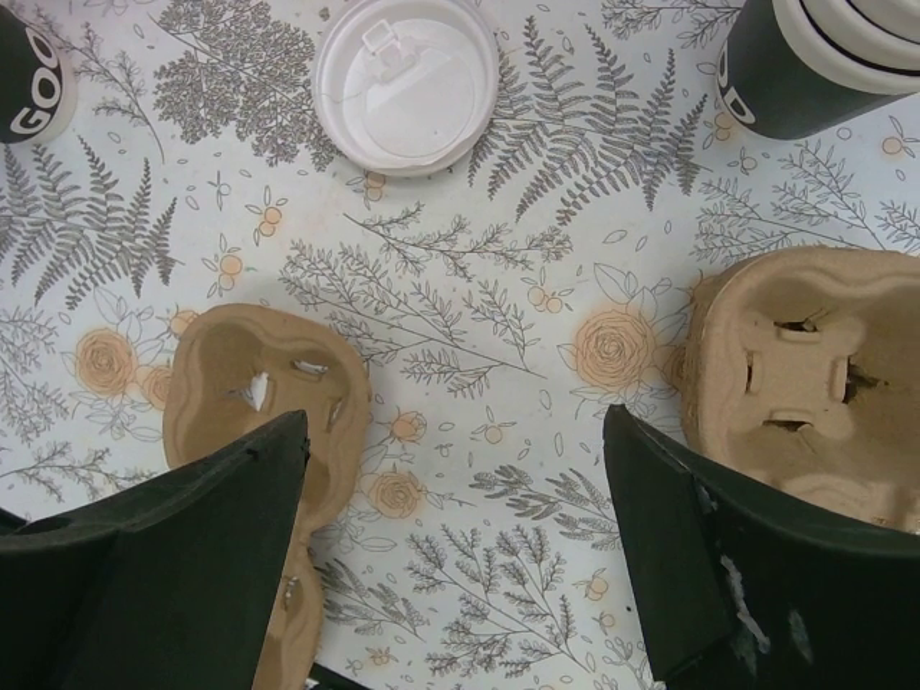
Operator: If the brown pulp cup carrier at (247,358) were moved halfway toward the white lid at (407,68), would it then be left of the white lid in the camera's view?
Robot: yes
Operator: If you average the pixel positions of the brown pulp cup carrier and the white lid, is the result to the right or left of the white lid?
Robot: left
